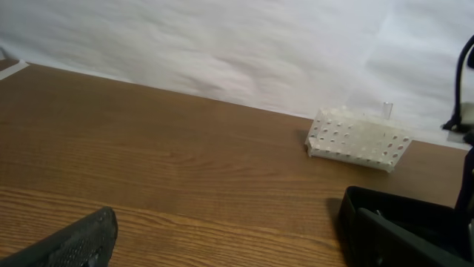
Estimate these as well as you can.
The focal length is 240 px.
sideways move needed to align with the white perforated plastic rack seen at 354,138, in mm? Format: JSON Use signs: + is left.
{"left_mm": -214}
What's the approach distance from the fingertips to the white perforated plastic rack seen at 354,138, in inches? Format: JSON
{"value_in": 13.9}
